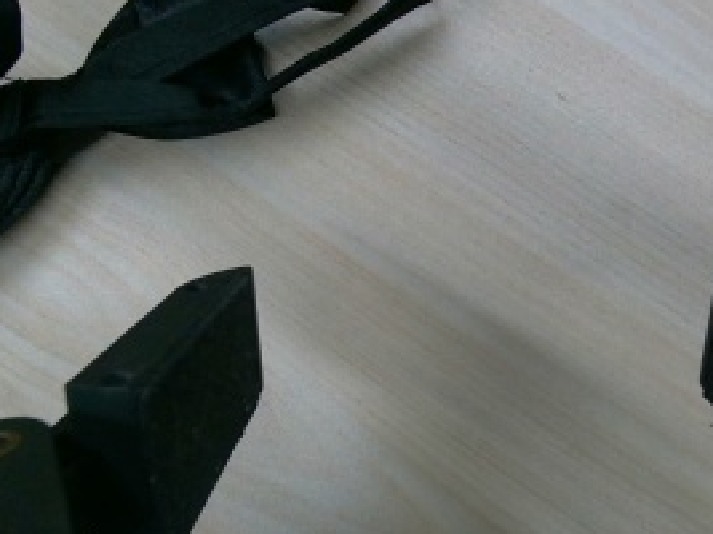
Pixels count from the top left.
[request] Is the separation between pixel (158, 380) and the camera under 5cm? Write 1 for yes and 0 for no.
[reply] 0
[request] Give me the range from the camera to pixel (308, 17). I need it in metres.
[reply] about 0.149m
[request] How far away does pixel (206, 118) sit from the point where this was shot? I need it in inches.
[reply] about 5.3in
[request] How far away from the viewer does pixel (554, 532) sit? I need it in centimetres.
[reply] about 13.9cm
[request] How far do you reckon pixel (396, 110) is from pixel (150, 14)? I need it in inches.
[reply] about 2.4in
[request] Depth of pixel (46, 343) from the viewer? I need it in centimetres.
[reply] about 15.7cm
